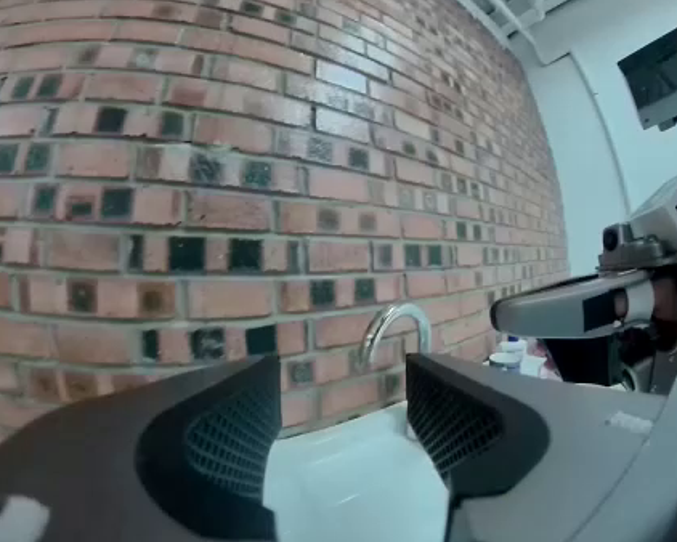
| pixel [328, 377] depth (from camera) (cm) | 39 |
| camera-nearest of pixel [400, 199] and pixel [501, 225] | pixel [400, 199] |
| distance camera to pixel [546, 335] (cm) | 12 |
